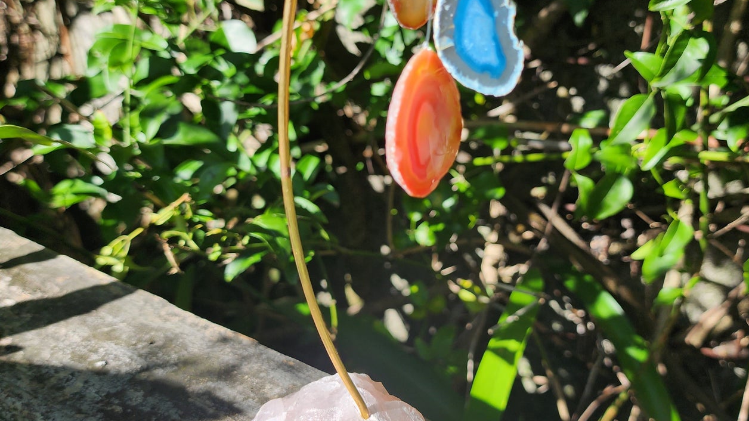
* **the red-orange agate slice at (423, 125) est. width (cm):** 3
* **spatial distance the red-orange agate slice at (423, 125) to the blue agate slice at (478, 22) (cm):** 5
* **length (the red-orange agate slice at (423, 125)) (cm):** 6
